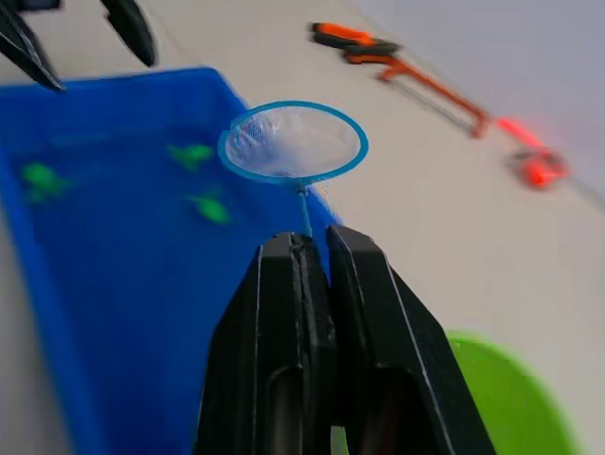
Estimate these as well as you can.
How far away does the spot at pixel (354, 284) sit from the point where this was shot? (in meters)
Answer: approximately 0.067 m
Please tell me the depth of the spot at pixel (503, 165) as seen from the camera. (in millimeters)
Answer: approximately 581 mm
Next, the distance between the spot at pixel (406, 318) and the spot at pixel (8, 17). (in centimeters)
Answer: approximately 25.4 cm
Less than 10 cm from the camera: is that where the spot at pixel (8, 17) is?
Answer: nope
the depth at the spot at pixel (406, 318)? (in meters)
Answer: approximately 0.064 m
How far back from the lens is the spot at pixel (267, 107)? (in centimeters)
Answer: approximately 23.7 cm
